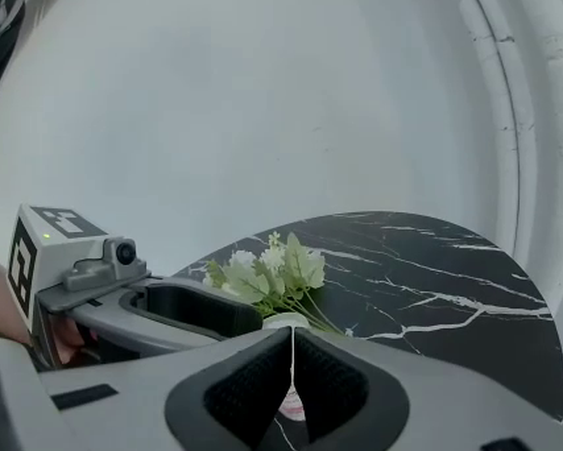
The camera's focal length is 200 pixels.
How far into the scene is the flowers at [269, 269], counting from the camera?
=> approx. 27.9 cm
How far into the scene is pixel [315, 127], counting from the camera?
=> approx. 60.6 cm
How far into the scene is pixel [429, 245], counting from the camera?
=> approx. 29.2 cm
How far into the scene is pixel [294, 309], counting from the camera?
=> approx. 25.9 cm
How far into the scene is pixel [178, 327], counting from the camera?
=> approx. 8.8 cm
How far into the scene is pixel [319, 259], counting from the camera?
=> approx. 30.6 cm
